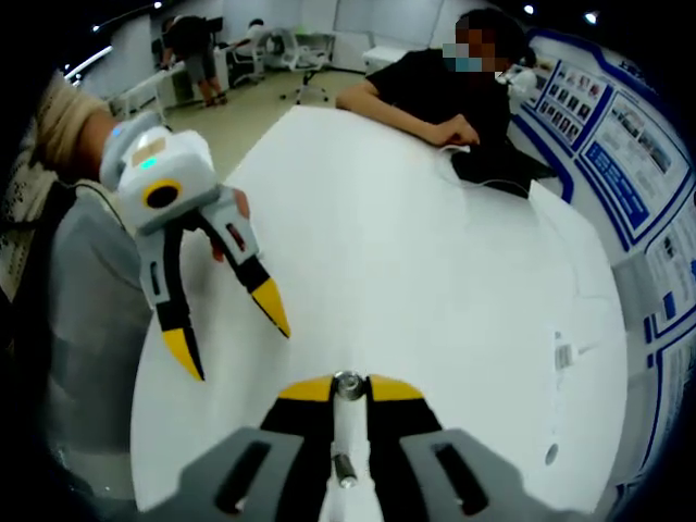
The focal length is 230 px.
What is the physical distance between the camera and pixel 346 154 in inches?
14.64

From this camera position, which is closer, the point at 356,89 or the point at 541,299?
the point at 541,299

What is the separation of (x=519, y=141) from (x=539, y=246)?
10.464 feet

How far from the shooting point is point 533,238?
1.170 feet

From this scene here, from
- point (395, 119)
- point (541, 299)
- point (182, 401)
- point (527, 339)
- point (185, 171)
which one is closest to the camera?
point (185, 171)

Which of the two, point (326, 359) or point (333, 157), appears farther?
point (333, 157)

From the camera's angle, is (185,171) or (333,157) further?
(333,157)

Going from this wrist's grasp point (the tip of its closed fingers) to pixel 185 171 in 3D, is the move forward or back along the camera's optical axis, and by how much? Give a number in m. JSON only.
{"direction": "back", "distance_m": 0.025}

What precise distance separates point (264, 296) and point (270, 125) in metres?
2.144

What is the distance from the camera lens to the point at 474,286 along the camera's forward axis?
0.278 m

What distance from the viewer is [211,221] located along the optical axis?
0.151 metres

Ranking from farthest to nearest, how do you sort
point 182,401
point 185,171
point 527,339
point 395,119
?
point 395,119
point 527,339
point 182,401
point 185,171

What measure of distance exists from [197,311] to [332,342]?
0.154 meters

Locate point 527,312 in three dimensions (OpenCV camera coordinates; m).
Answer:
(0.270, 0.068, 0.271)

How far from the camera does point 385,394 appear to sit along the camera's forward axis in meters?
0.082

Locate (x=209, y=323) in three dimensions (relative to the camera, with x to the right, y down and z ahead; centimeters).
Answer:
(-15.3, 5.9, 20.6)

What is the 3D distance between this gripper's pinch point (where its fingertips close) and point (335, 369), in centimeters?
9.2

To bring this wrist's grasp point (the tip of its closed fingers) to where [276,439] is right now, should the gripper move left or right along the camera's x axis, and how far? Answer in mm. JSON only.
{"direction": "left", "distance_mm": 26}

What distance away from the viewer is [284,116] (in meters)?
0.426

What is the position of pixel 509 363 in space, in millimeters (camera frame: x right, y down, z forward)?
(207, 126, 229)

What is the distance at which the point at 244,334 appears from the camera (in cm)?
20.8

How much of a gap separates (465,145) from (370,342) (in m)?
0.481

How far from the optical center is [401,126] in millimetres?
447

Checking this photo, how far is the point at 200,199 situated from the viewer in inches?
5.33

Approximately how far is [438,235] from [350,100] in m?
0.422

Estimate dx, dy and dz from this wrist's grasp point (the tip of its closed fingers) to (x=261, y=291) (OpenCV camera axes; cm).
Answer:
(-7.2, -4.4, 3.5)

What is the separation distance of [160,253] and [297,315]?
0.481 ft
